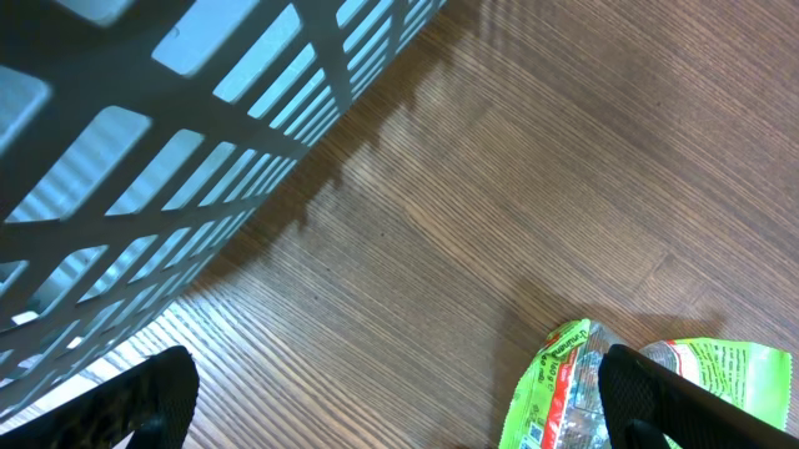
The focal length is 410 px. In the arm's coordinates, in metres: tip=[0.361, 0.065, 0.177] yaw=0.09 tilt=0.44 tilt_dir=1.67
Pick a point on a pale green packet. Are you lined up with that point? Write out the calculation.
Pale green packet: at (739, 369)
Going straight down, the gripper lands at: (400, 269)
Gap right in the image ~ 0.225 m
Gap up in the image ~ -0.063 m
Image right, in the arm's axes = (cos(yaw), sin(yaw)) = (cos(0.09), sin(0.09)) = (0.996, 0.090)
Image up, in the arm's axes = (-sin(yaw), cos(yaw)) = (-0.090, 0.996)
Move = gap right * image right + gap up * image up = 0.225 * (0.996, 0.090) + (-0.063) * (-0.090, 0.996) = (0.230, -0.042) m
Goal = tip + move = (0.361, 0.065) + (0.230, -0.042) = (0.591, 0.023) m
Distance to move = sqrt(0.230**2 + (-0.042)**2) = 0.234 m
Lined up (within 0.02 m)? 0.234 >= 0.02, so no
